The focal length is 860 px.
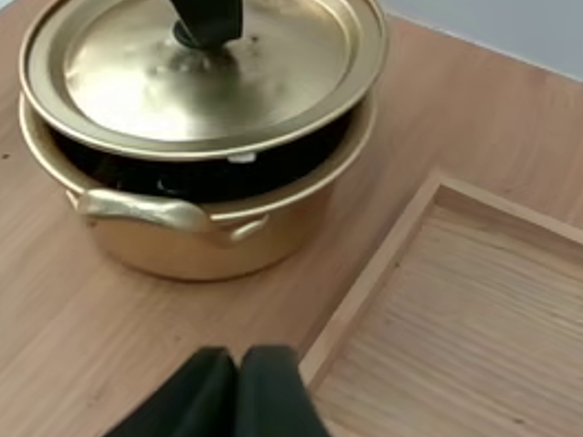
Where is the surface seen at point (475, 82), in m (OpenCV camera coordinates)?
(0.116, -0.085, 0.527)

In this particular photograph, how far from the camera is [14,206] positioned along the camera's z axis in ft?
1.470

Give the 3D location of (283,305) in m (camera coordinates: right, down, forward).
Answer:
(-0.003, 0.041, 0.411)

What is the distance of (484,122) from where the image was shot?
503mm

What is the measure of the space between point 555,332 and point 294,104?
0.522 ft

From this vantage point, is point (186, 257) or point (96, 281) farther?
point (96, 281)

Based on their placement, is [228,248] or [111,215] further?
[228,248]

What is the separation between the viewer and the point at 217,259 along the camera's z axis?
39.2cm

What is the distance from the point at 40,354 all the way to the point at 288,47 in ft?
0.581

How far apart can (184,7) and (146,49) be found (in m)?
0.053

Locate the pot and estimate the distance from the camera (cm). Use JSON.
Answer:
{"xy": [204, 230], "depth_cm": 35.1}

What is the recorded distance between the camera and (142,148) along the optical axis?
34.3 centimetres

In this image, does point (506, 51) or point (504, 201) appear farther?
point (506, 51)

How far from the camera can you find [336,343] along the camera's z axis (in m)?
0.372

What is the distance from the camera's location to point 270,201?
35.8 centimetres

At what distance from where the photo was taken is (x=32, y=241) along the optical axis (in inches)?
17.02

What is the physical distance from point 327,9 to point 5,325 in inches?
8.36

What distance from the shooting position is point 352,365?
37.9cm
